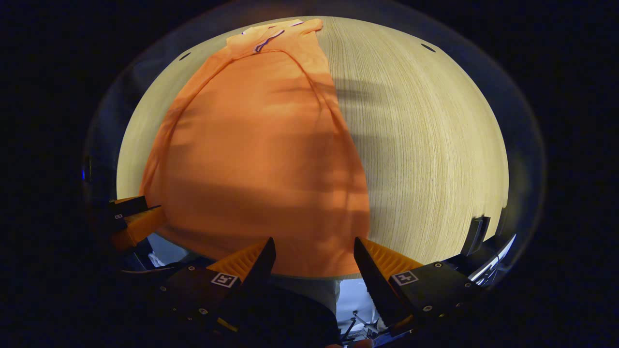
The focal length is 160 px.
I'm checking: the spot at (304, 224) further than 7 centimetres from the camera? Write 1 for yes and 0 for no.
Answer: 1
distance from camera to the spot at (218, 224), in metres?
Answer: 0.137 metres
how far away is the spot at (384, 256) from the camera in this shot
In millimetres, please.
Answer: 98 millimetres
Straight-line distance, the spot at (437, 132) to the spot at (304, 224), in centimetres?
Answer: 21.0 centimetres
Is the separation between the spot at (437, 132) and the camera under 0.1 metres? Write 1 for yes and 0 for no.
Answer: 0
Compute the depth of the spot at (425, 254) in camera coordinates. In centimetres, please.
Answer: 12.8 centimetres
